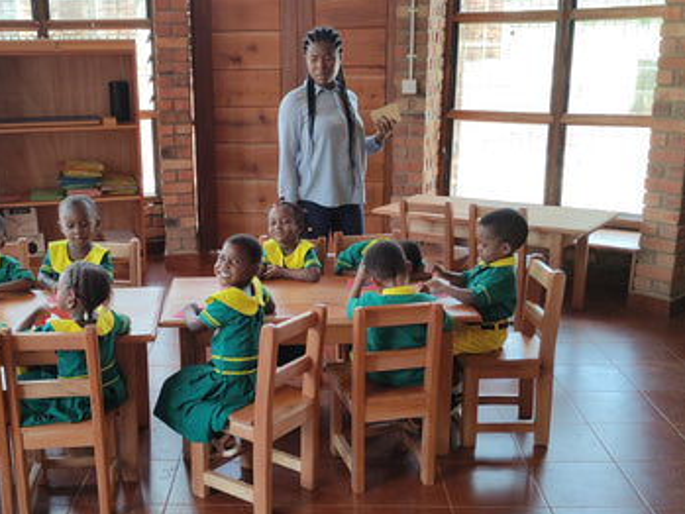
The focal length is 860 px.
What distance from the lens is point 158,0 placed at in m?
6.64

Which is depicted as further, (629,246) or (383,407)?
(629,246)

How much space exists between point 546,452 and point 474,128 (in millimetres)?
3567

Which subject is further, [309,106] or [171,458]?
[309,106]

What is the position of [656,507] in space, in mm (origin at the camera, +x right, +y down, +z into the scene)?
(1220, 979, 3460)

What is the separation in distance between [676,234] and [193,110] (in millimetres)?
3728

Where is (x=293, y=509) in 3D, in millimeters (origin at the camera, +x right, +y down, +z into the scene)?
(-191, 983, 3330)

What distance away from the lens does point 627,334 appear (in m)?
5.51

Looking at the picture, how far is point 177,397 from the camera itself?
335 centimetres

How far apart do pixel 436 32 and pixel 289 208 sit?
3.15 m

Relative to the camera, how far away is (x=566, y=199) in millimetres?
6697

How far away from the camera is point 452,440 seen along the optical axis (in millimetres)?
3981

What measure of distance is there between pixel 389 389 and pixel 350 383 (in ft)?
0.54

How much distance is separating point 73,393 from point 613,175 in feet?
15.4

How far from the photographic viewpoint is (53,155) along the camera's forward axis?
6.38m

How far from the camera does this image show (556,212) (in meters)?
6.00

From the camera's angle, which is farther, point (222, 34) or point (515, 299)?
point (222, 34)

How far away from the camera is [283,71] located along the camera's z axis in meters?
6.88

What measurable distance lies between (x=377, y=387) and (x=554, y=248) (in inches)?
96.7

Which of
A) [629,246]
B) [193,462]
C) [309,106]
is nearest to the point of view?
[193,462]

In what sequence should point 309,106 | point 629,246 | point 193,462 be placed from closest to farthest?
point 193,462 → point 309,106 → point 629,246

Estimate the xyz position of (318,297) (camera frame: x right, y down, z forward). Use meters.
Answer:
(-0.10, 0.18, 3.77)

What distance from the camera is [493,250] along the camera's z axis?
3.78 metres
